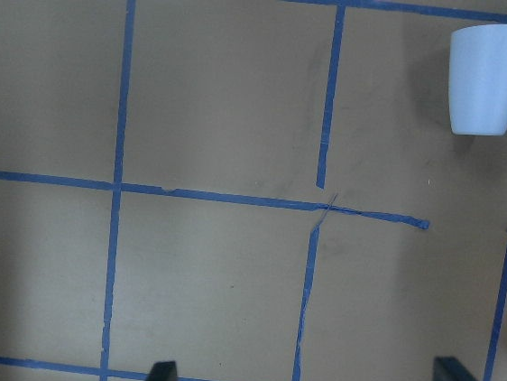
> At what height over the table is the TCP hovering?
352 mm
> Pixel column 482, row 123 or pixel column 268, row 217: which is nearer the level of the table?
Pixel column 268, row 217
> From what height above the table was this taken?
506 mm
